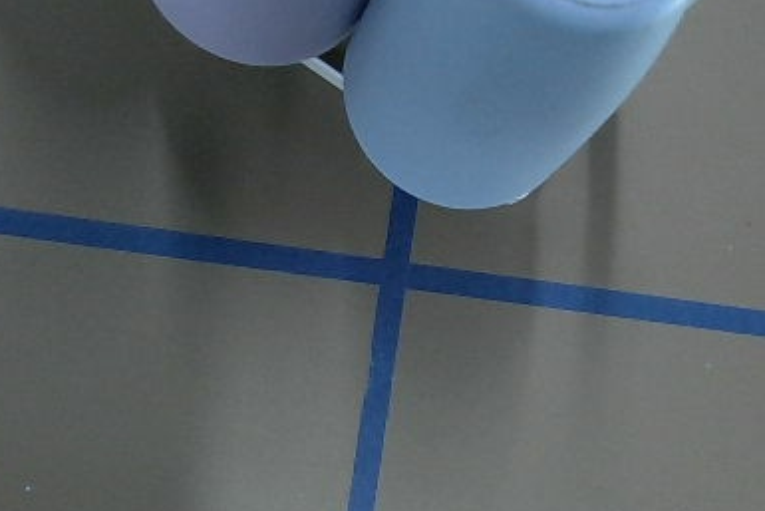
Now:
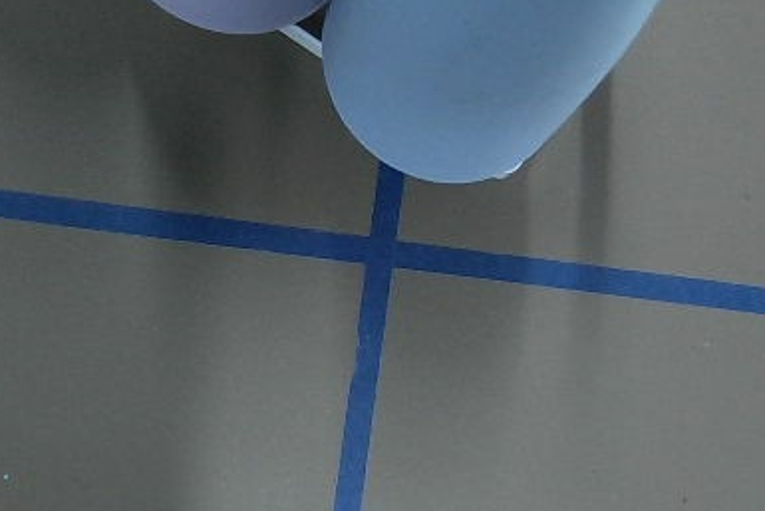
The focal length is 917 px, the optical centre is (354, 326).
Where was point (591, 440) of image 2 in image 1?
[596, 458]
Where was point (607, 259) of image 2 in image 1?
[612, 282]
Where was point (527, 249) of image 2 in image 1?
[536, 272]
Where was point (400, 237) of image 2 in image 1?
[413, 260]
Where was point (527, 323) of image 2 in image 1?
[535, 343]
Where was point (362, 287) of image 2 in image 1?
[376, 307]
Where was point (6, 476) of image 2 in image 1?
[28, 488]
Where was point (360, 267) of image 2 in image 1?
[374, 288]
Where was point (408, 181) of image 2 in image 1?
[421, 207]
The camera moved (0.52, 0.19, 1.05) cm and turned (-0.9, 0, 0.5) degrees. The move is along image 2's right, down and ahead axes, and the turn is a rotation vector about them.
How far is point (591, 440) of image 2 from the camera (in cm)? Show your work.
Same point in image 1: (596, 458)
Lens distortion: small
Corrected for the turn = (596, 458) rotated by (0.9, 0, -0.5) degrees = (597, 441)
Disparity in x = 597 - 591 = 6 px, too small to triangulate
Estimated depth ~ 33.9 cm
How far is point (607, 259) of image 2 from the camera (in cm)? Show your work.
Same point in image 1: (612, 282)
Lens distortion: small
Corrected for the turn = (612, 282) rotated by (0.9, 0, -0.5) degrees = (612, 265)
Disparity in y = 265 - 259 = 6 px, too small to triangulate
Estimated depth ~ 33.7 cm
